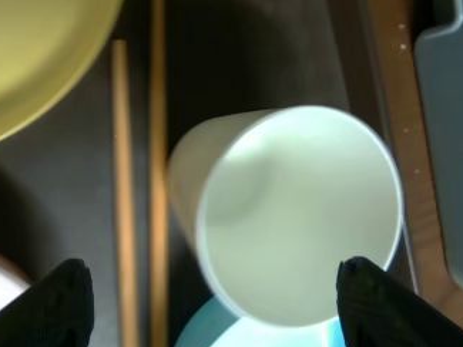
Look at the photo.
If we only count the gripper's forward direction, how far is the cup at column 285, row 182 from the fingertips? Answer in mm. 105 mm.
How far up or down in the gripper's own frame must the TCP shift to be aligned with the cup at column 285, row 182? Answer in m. Down by 0.046 m.
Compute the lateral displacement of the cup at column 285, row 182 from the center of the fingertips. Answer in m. Right by 0.034 m.
